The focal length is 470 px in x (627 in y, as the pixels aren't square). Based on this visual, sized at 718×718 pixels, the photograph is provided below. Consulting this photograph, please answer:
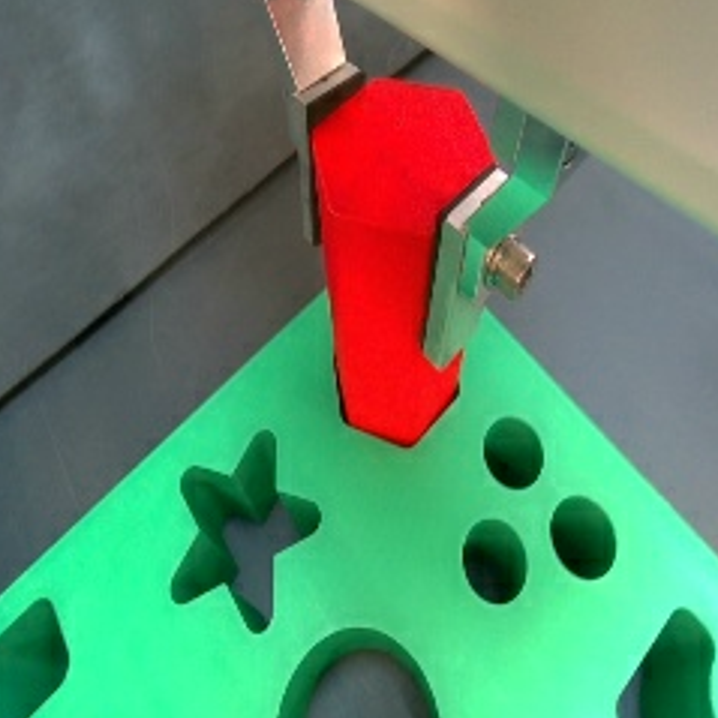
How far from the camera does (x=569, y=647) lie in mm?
151

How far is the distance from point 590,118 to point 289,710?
0.532ft

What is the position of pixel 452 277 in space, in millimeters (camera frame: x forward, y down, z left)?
(115, -15, -23)

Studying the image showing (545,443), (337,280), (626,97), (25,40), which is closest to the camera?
(626,97)

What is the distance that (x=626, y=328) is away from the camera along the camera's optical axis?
0.831 feet

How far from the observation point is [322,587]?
0.538 ft

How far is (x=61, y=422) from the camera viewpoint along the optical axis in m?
0.256

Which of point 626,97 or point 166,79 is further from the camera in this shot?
point 166,79

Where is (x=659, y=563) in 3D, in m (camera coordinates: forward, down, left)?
(0.160, 0.053, -0.103)

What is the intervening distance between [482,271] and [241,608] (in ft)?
0.416

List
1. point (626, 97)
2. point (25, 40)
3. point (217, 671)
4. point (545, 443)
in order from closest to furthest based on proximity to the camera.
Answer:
point (626, 97), point (217, 671), point (545, 443), point (25, 40)

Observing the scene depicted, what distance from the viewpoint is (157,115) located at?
27.8 cm

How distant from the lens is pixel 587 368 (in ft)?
0.806

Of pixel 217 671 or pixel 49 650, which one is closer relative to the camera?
pixel 217 671

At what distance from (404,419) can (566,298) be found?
0.473 feet

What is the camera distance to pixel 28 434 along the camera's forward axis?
10.02 inches

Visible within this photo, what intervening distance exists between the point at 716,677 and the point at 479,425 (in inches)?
3.68

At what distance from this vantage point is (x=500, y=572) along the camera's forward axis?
0.193 metres

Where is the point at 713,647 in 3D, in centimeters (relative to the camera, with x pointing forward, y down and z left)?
(14.9, 6.9, -11.4)

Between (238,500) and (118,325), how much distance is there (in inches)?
5.26

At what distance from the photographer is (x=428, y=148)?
0.130 meters

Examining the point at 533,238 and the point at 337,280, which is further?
the point at 533,238

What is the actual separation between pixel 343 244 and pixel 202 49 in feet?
0.722
